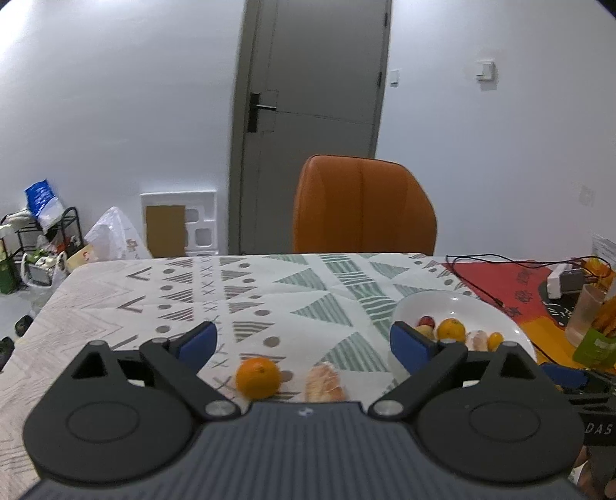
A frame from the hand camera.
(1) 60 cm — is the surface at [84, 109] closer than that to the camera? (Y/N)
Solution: N.
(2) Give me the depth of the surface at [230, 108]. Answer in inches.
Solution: 54 in.
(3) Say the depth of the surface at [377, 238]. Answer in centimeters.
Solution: 84 cm.
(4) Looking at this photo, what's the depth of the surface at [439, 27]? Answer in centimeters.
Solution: 93 cm.
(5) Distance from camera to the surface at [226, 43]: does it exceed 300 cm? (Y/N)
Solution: N.
